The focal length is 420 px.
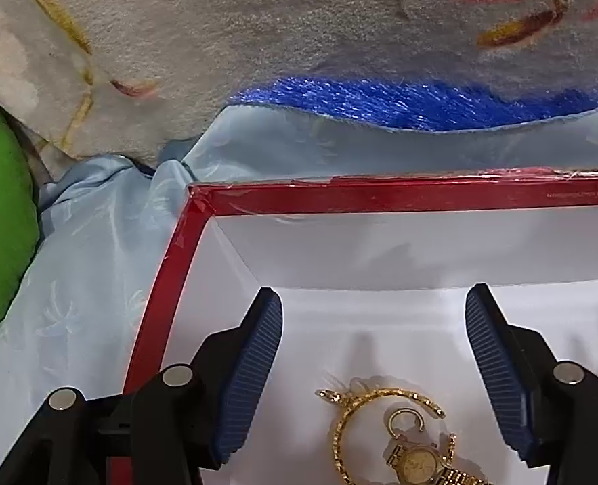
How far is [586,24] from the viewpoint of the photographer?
0.172 meters

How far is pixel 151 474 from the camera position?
0.059 metres

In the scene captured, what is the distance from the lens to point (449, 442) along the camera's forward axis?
17.1 centimetres

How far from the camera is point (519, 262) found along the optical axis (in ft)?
0.588

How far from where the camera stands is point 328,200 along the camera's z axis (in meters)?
0.164

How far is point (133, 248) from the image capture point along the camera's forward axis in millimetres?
266

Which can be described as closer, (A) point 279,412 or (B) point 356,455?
(B) point 356,455

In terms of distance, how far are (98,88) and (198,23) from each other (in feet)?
0.344

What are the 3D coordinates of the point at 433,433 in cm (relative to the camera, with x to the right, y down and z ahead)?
(5.9, 9.2, 17.6)

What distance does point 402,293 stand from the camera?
0.217 m

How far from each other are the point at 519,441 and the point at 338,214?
11.7 centimetres

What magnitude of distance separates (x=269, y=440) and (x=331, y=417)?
0.111ft

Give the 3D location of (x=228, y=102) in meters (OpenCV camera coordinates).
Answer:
(-0.051, -0.094, 0.274)

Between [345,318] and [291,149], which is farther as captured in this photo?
[291,149]

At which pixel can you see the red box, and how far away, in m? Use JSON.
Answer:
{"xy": [507, 196], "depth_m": 0.144}

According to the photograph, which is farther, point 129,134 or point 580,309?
point 129,134

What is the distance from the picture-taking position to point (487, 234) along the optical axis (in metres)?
0.164

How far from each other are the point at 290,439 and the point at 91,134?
285mm
